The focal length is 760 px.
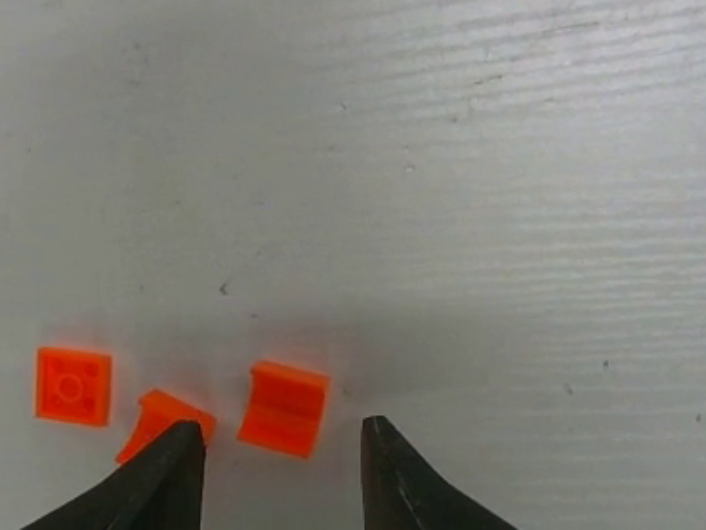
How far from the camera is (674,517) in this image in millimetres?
153

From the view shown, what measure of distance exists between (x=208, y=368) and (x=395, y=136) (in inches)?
2.46

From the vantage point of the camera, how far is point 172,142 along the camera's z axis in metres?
0.16

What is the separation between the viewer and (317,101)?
0.509 feet

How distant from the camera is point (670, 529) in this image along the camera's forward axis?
0.15 metres

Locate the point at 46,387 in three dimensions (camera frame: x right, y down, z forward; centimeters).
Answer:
(-6.9, 2.7, 16.3)

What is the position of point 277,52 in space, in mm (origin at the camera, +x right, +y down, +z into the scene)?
(-15, -42, 155)

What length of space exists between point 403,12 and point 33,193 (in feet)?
0.28

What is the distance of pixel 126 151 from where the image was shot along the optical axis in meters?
0.16

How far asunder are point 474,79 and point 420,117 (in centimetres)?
1.2

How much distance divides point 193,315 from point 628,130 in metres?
0.10

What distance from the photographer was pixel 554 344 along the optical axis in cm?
15.3

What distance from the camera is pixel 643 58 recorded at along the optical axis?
5.84 inches

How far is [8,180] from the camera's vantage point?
0.16 metres

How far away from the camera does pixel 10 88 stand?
162mm

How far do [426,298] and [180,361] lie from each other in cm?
5.5

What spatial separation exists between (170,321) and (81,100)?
5.1cm

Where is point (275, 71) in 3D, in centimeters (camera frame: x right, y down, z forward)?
(-1.6, -3.9, 15.6)
